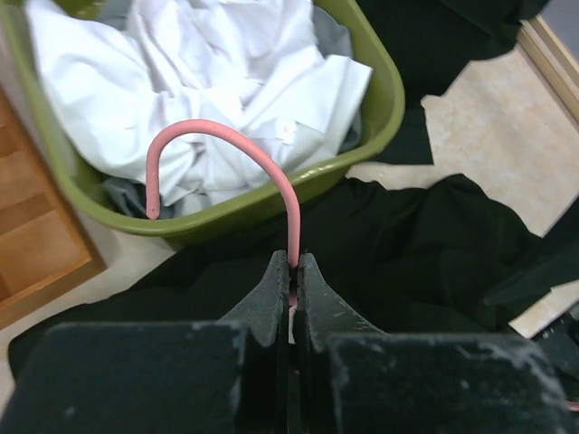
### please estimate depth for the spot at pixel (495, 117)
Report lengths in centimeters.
Approximately 53.1 centimeters.

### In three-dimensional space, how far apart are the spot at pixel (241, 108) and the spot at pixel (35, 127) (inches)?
Approximately 10.7 inches.

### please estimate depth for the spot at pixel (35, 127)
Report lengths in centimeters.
Approximately 41.3 centimeters.

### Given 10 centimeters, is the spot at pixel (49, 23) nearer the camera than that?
Nope.

